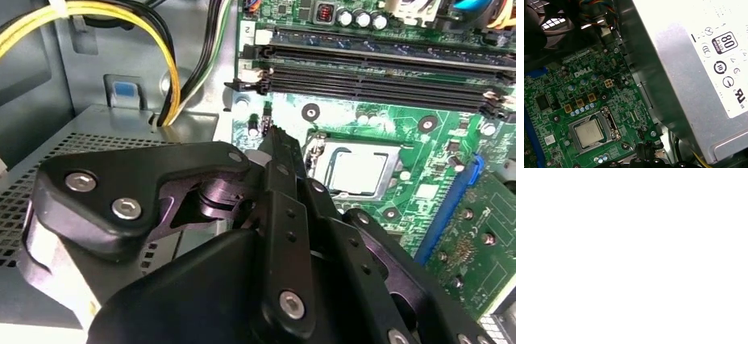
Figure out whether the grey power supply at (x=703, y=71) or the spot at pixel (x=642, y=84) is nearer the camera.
the grey power supply at (x=703, y=71)
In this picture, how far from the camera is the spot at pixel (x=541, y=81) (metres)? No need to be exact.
0.21 m
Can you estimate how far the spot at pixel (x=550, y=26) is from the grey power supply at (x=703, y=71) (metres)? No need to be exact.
0.17 m
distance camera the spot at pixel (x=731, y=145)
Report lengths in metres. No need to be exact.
0.07 m
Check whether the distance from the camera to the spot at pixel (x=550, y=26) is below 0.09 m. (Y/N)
N
